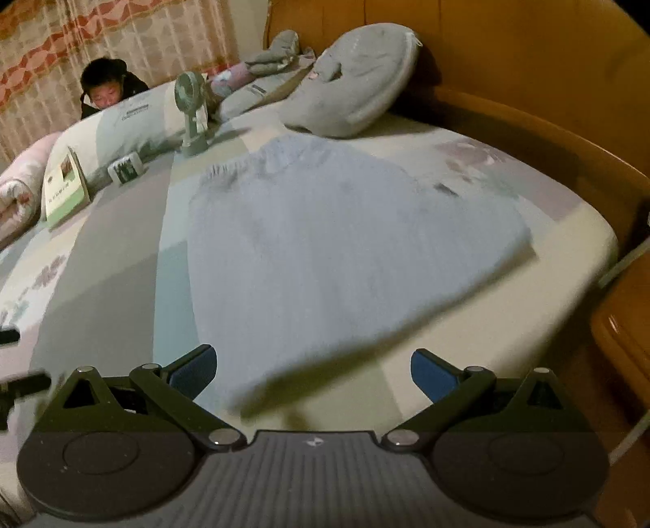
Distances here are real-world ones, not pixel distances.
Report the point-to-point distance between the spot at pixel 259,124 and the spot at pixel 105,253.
The distance separating the spot at pixel 259,124 and the spot at pixel 105,253 is roughly 0.486 meters.
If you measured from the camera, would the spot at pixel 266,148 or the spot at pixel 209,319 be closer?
Between the spot at pixel 266,148 and the spot at pixel 209,319, the one closer to the camera is the spot at pixel 209,319.
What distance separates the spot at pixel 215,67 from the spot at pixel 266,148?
distance from the spot at pixel 215,67 to the spot at pixel 266,148 is roughly 2.256 meters
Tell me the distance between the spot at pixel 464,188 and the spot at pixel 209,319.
Straight-line distance, the spot at pixel 464,188 to the spot at pixel 209,319: 0.293 meters.
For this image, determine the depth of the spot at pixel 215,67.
The spot at pixel 215,67 appears at a camera distance of 1.895 meters.
